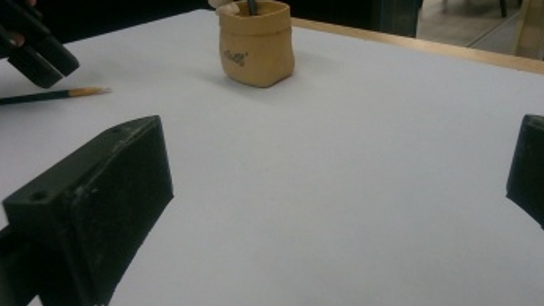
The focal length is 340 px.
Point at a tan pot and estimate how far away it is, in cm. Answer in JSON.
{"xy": [256, 37], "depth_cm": 34.4}
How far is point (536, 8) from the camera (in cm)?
133.7
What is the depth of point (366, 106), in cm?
32.9
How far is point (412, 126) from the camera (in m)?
0.294
